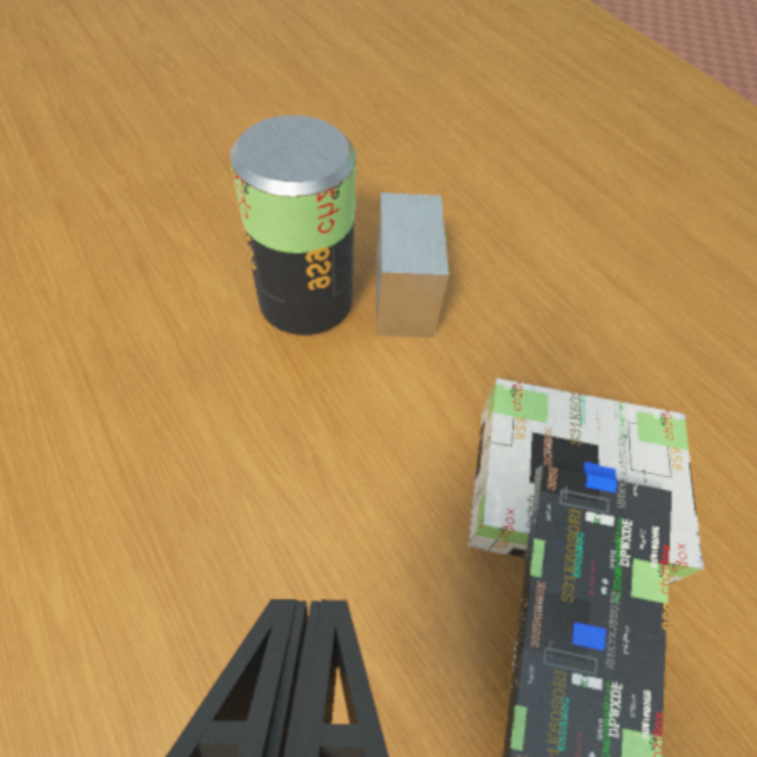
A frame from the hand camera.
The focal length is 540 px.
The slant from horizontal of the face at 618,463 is 0°.
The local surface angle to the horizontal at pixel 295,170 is 0°.
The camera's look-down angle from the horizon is 56°.
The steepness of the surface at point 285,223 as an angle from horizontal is 90°.
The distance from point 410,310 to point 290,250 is 9 centimeters.
